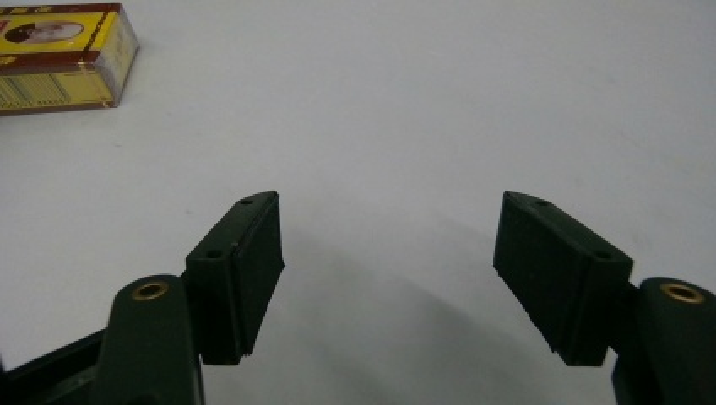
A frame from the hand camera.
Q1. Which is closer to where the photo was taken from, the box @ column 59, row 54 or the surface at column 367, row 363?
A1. the surface at column 367, row 363

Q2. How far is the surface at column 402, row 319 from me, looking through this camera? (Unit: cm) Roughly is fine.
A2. about 11 centimeters

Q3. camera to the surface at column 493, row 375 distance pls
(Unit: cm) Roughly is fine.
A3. about 10 centimeters

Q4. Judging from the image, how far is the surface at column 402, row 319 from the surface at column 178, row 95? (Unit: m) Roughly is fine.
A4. about 0.15 meters

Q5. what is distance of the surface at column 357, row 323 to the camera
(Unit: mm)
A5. about 112 millimeters

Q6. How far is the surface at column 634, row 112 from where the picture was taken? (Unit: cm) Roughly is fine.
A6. about 18 centimeters

